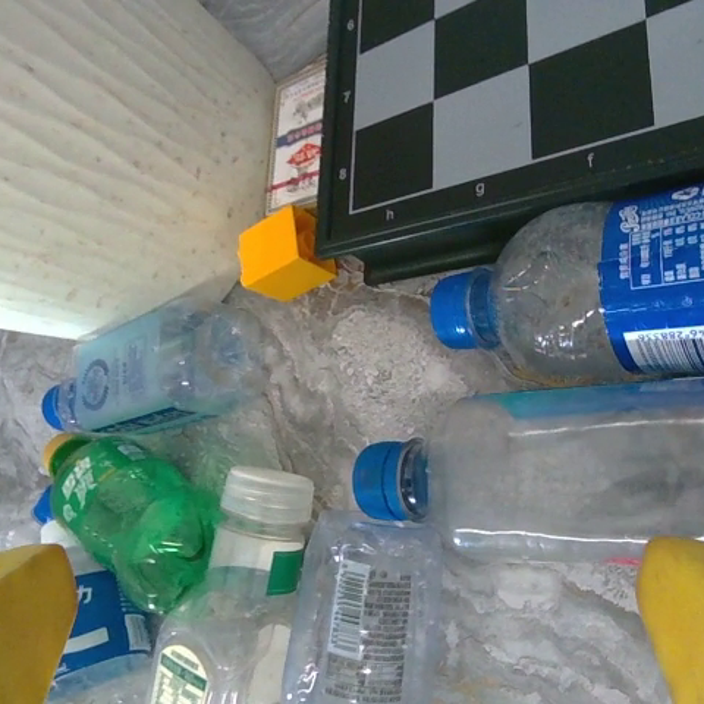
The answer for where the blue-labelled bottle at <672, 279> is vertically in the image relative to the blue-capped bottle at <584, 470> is up.
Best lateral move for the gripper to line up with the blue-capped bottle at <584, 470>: right.
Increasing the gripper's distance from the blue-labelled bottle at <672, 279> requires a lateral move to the left.
